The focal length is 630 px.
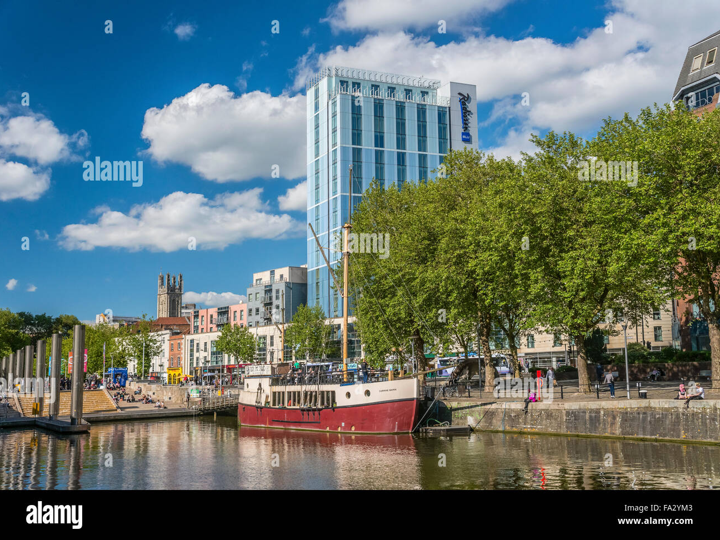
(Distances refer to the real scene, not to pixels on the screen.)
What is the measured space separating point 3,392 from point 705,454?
74.5 metres

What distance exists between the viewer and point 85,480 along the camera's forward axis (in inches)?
1039

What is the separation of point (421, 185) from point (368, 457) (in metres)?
31.4

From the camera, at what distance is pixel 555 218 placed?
39541 mm

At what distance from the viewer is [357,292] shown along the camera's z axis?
5991 cm

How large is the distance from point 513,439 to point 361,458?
1056 cm

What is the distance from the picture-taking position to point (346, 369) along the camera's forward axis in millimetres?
48531

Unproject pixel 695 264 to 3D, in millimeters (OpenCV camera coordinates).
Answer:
(18840, -297, 35203)

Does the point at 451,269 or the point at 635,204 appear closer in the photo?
the point at 635,204

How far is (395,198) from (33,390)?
4440cm

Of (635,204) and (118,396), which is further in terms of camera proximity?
(118,396)

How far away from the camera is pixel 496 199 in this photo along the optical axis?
42.4m

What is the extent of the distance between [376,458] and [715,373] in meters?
19.5

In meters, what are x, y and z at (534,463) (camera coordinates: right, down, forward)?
(7.58, 8.42, 27.26)

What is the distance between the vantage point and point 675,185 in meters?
34.4

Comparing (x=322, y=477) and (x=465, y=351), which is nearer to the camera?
(x=322, y=477)

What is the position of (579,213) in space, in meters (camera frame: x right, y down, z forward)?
(13.80, -3.59, 39.45)

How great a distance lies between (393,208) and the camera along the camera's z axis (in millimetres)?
60034

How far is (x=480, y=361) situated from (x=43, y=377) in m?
40.0

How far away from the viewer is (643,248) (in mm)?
33794

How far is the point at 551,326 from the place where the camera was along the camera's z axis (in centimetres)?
3948
